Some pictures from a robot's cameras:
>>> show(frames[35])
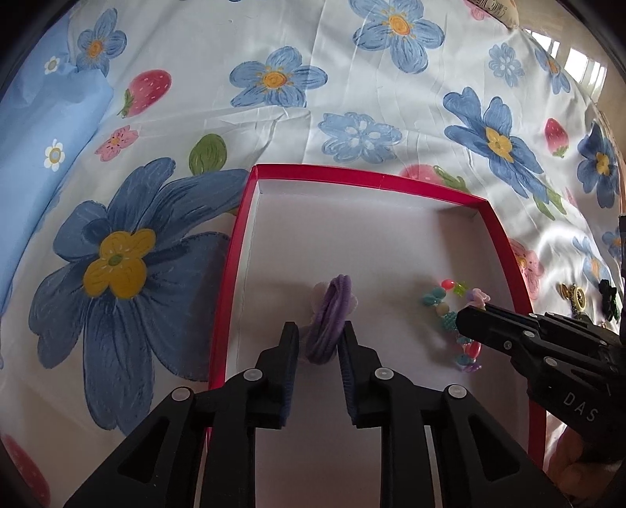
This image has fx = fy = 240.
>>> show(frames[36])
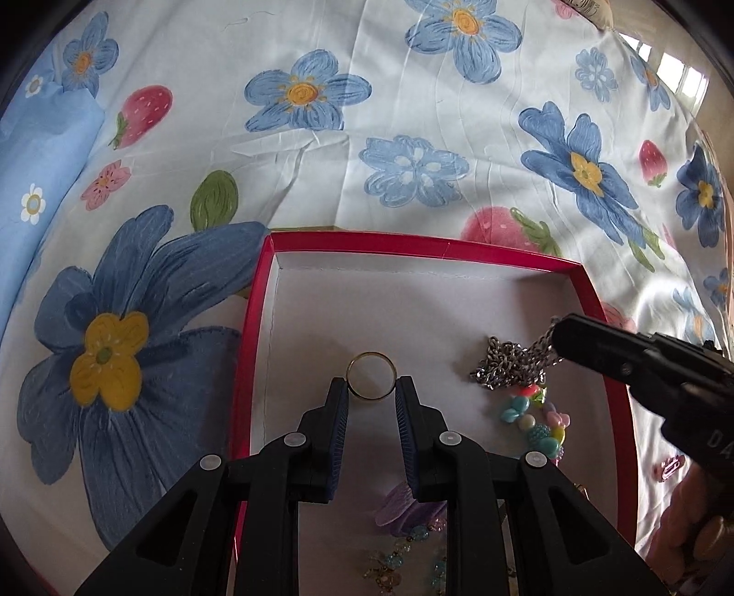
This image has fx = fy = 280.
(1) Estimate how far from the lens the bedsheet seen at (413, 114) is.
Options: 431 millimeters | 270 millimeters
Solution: 270 millimeters
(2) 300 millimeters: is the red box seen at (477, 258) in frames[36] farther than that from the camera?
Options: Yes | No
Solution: No
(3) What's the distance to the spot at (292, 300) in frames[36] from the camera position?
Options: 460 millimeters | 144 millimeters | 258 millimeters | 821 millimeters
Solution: 144 millimeters
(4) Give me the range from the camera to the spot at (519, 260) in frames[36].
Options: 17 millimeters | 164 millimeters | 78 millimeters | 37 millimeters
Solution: 164 millimeters
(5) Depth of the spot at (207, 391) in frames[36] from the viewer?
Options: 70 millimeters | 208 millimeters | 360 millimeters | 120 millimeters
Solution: 120 millimeters
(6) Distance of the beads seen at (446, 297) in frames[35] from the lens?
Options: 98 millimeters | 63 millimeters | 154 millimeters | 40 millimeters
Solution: 154 millimeters
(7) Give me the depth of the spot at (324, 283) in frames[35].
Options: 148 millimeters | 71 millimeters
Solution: 148 millimeters
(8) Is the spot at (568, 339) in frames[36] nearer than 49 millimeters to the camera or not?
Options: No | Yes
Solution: No
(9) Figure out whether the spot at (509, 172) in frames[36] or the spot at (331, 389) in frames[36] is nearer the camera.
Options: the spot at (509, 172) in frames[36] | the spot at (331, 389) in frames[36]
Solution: the spot at (331, 389) in frames[36]
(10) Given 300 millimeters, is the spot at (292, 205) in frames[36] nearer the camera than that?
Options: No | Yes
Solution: Yes
